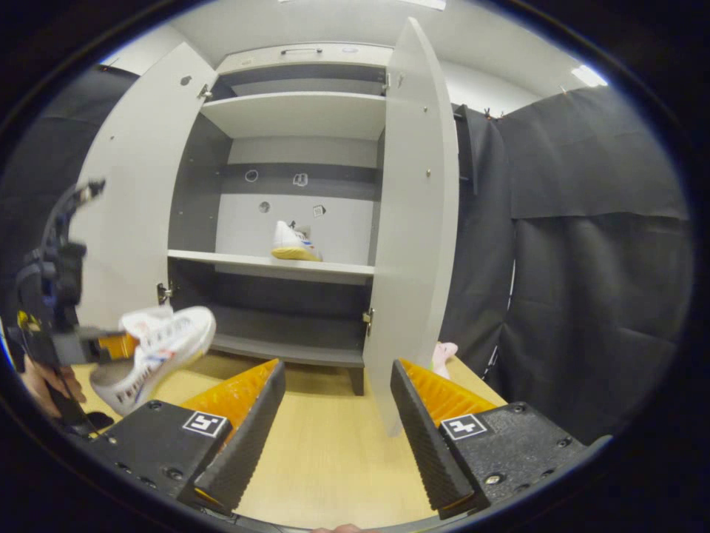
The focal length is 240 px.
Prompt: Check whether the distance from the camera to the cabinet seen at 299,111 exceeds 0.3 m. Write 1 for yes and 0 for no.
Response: 1

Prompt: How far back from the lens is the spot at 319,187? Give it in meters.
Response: The spot at 319,187 sits about 0.68 m away.

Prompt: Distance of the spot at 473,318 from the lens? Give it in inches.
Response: 39 in.

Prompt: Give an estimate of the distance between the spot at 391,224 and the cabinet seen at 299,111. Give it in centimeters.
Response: It's about 46 cm.

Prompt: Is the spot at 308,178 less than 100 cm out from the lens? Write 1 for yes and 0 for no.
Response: 1

